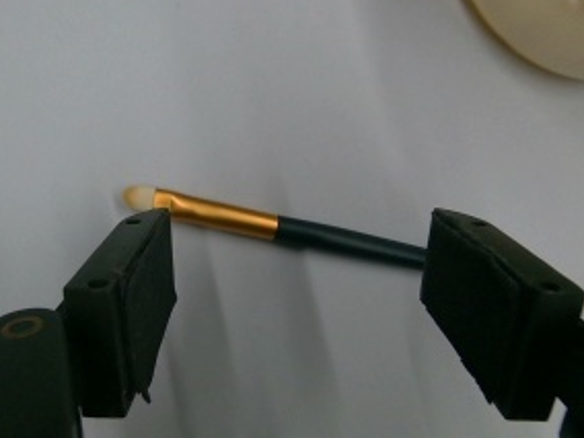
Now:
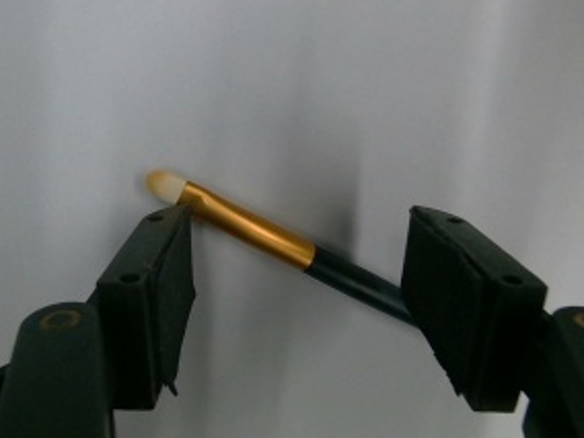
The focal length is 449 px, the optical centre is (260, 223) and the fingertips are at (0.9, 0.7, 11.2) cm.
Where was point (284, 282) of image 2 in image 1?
[276, 266]
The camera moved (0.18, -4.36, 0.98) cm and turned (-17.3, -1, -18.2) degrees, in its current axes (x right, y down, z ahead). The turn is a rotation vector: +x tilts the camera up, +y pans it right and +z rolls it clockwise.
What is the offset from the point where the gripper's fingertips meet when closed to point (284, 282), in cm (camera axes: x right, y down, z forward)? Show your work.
Match in image 1: (276, 266)
Lens distortion: small
Without the rotation = (276, 266) rotated by (17.3, 1, 18.2) degrees = (291, 135)
Disparity in y = 135 − 282 = -147 px
Pixels from centre = 135 − 223 = -88 px
Depth = (focal length × move down − pixels from centre × move ahead) / disparity = (449 × (-4.36) − (-88) × 0.98) / (-147) = (-1957.64 − (-86.24)) / (-147) = -1871.4 / (-147) = 12.7 cm
Right of the camera = (x − centre x) × depth / focal length = (284 − 260) × 12.7 / 449 = 0.7 cm
Down from the camera = (y − centre y) × depth / focal length = (282 − 223) × 12.7 / 449 = 1.7 cm
From the fingertips = (right, down, depth) − fingertips = (0.7, 1.7, 12.7) − (0.9, 0.7, 11.2) = (-0.2, 1.0, 1.5) cm
Is that point where the fingertips would close? maybe
